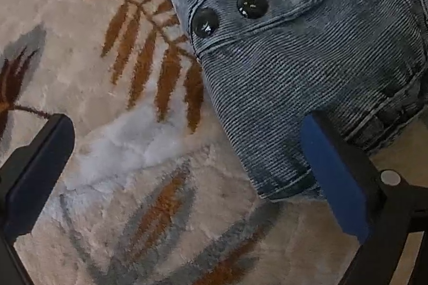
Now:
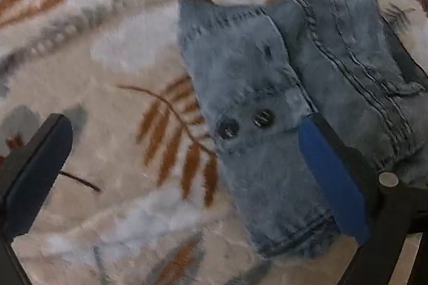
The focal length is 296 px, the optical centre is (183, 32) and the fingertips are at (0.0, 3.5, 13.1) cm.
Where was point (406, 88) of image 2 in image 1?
out of view
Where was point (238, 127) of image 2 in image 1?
[219, 19]
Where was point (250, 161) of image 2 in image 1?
[238, 66]
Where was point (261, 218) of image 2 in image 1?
[260, 147]
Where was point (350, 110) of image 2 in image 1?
out of view
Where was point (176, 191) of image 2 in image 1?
[150, 111]
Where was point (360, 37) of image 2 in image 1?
out of view
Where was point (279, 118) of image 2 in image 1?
[274, 4]
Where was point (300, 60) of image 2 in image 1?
out of view
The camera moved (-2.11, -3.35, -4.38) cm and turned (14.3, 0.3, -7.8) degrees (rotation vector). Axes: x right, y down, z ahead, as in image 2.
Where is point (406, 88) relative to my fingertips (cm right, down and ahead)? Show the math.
Same point in image 1: out of view, so can't triangulate
Depth ≈ 19.0 cm
Right of the camera ≈ 18.5 cm
Down from the camera ≈ 4.6 cm
Offset = (right, down, depth) - fingertips = (18.5, 4.6, 19.0) - (0.0, 3.5, 13.1) = (18.5, 1.1, 5.9) cm
Between the fingers? no
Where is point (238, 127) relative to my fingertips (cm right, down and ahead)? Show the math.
Same point in image 1: (219, 19)
Lens distortion: too large to triangulate
Depth ≈ 17.8 cm
Right of the camera ≈ 3.5 cm
Down from the camera ≈ 6.0 cm
Offset = (right, down, depth) - fingertips = (3.5, 6.0, 17.8) - (0.0, 3.5, 13.1) = (3.5, 2.5, 4.7) cm
Between the fingers? no
